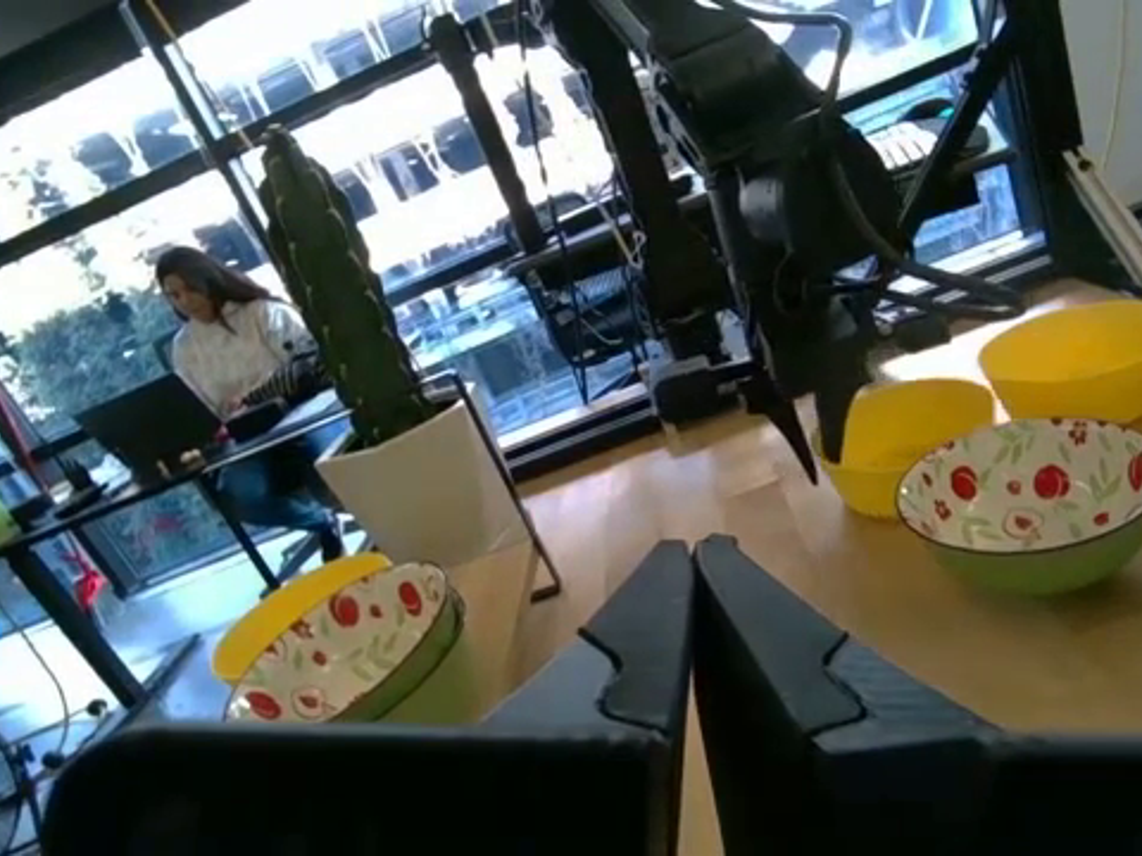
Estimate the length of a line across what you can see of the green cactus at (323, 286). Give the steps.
Real span ≈ 6.1 cm
Edges: (294, 299), (370, 266)
Span in the image = √((370 - 294)² + (299 - 266)²) = 83 px
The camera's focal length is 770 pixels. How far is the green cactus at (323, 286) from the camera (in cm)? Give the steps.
Distance = focal length · real span / span in the image = 770 · 6.1 / 83 = 56.6 cm
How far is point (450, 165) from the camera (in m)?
3.096
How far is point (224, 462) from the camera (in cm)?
200.6
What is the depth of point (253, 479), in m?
2.580
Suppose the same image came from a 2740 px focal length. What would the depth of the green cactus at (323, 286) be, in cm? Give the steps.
Distance = focal length · real span / span in the image = 2740 · 6.1 / 83 = 201.4 cm
